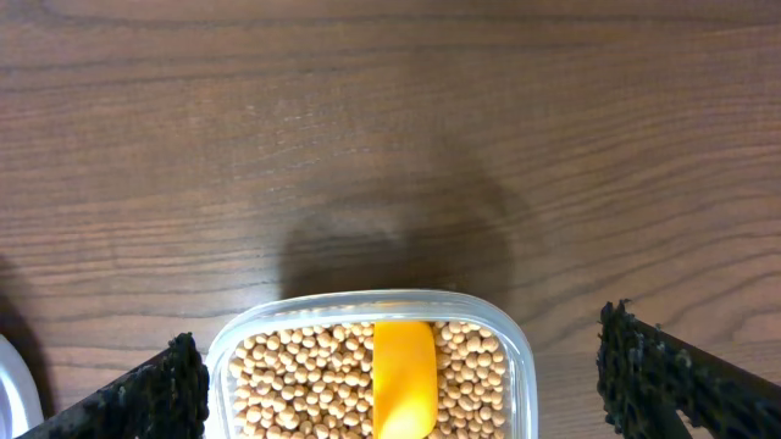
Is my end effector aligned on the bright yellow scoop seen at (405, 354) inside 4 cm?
No
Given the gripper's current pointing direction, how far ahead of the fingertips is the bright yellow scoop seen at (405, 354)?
7.2 cm forward.
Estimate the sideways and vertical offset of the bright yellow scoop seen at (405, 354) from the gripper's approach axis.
0.9 cm right / 6.6 cm down.
